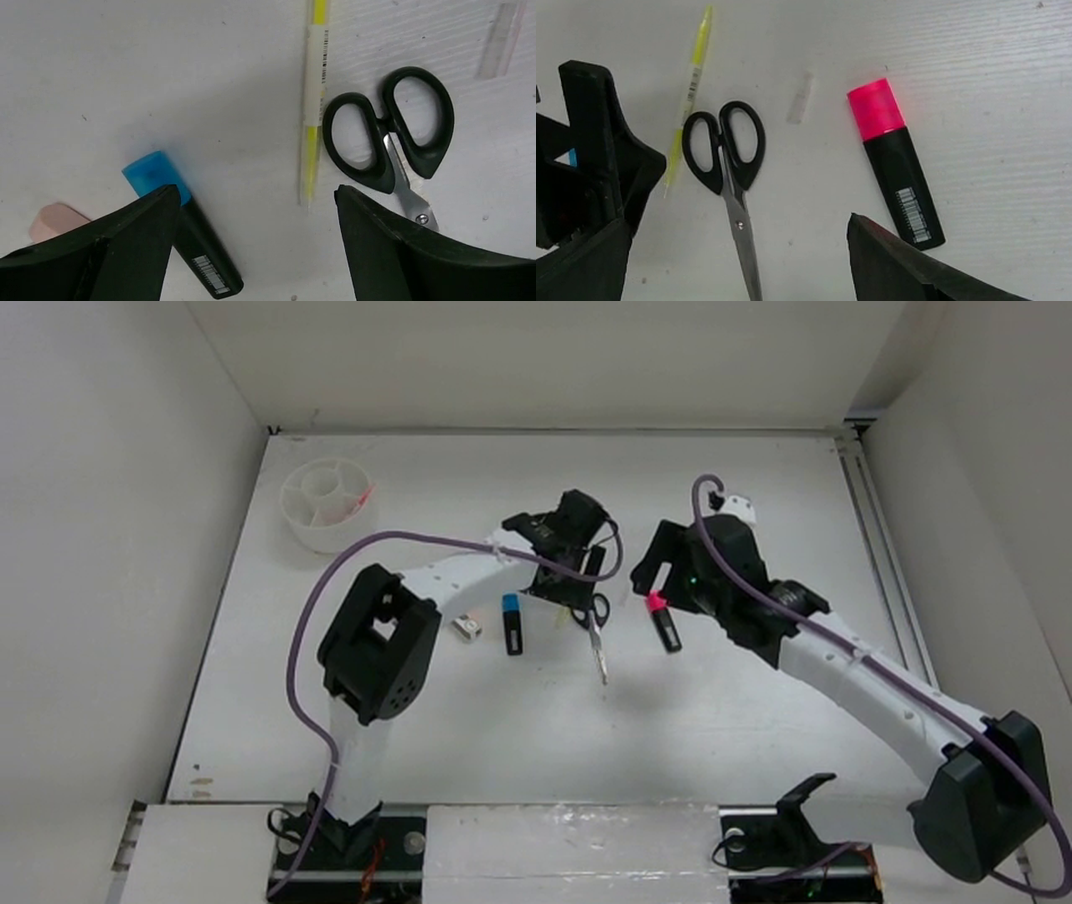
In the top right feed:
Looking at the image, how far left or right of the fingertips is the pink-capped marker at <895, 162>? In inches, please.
right: 3.5 inches

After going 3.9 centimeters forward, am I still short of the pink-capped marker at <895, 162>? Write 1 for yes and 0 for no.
1

